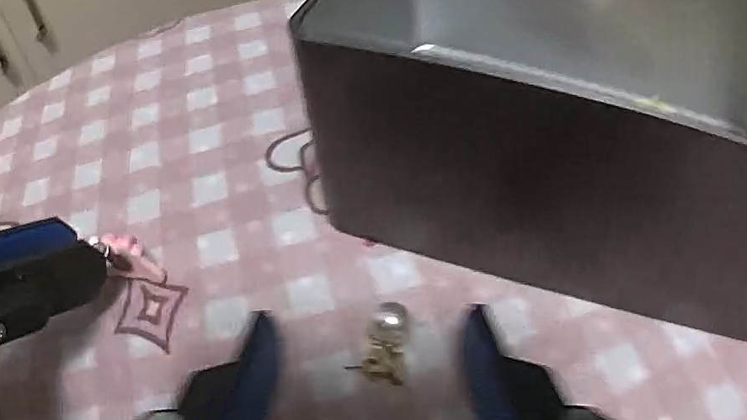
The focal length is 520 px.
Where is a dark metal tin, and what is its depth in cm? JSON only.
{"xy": [584, 196], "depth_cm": 10.4}
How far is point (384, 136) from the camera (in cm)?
11.5
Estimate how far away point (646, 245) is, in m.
0.108
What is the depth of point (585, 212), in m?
0.108
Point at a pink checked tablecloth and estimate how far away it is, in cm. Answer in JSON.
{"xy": [207, 164], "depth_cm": 17.5}
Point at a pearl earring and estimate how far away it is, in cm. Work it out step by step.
Location: (388, 346)
Edges: (378, 378), (401, 305)
Size in the image = √((401 - 378)² + (378 - 305)²) = 77 px
True size ≈ 2.0 cm
Distance = focal length · true size / size in the image = 520 · 2.0 / 77 = 13.5 cm
